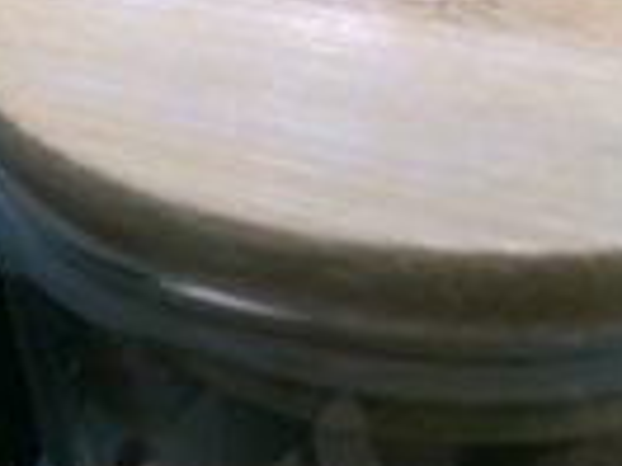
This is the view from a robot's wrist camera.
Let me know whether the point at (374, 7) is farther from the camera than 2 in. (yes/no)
Yes.
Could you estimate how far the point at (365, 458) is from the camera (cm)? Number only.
5.8
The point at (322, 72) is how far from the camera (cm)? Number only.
6.1
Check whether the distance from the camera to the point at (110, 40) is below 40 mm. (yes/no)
No.
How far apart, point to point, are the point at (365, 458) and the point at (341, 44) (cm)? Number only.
2.5
